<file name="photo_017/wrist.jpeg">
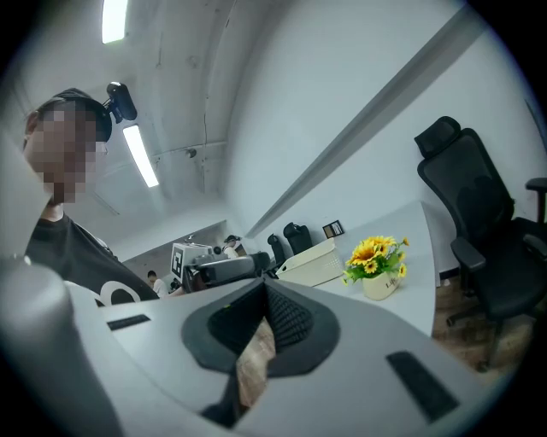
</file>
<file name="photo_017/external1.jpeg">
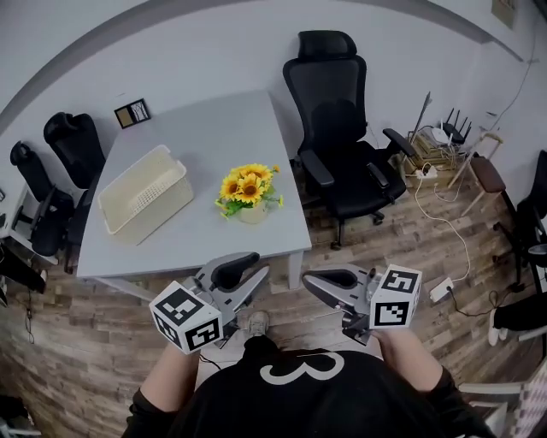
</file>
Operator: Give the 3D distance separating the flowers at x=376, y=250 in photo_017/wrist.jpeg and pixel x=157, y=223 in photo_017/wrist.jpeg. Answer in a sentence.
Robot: A straight line from the flowers at x=376, y=250 in photo_017/wrist.jpeg to pixel x=157, y=223 in photo_017/wrist.jpeg would be 3.56 m long.
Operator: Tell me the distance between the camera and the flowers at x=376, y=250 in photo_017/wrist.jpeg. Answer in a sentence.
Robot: Looking through the camera, the flowers at x=376, y=250 in photo_017/wrist.jpeg is about 0.29 m away.
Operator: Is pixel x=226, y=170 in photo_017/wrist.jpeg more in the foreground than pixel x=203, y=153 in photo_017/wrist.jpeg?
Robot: no
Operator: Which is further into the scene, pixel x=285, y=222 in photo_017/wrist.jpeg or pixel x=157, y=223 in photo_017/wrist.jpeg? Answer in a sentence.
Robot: Of pixel x=285, y=222 in photo_017/wrist.jpeg and pixel x=157, y=223 in photo_017/wrist.jpeg, the one with the larger depth is pixel x=157, y=223 in photo_017/wrist.jpeg.
